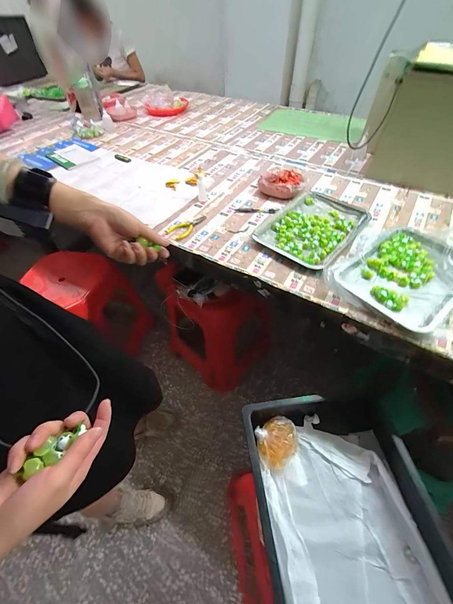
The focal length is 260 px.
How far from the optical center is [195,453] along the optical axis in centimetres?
105.8

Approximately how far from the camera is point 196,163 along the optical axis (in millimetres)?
1076

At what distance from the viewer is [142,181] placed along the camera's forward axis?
98.3cm

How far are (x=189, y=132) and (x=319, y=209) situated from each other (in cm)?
91.3

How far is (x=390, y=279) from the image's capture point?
0.605 metres

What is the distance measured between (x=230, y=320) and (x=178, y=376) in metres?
0.469

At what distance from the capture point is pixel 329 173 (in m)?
0.962

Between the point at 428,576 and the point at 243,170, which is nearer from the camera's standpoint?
the point at 428,576

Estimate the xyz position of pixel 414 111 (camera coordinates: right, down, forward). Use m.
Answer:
(0.604, -0.611, 0.845)

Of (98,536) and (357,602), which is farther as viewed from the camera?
(98,536)

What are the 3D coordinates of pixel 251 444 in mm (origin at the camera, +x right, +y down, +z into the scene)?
(53, 302, 557)

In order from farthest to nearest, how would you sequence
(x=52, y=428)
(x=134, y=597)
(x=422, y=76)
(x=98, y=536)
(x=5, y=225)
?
(x=98, y=536)
(x=134, y=597)
(x=422, y=76)
(x=5, y=225)
(x=52, y=428)

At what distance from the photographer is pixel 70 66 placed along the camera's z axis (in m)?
1.262

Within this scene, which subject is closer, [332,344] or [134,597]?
[134,597]

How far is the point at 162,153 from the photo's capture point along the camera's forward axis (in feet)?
3.715

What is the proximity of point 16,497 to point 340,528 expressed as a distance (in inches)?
22.79

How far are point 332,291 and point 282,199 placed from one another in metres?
0.416

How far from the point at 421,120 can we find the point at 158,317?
1.370 metres

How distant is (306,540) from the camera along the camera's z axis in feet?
1.692

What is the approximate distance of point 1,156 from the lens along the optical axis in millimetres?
309

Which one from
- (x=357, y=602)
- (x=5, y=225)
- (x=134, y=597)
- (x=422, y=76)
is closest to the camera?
(x=5, y=225)

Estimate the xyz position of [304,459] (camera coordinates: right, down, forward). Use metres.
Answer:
(0.178, 0.358, 0.598)

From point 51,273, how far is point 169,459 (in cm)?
87.1
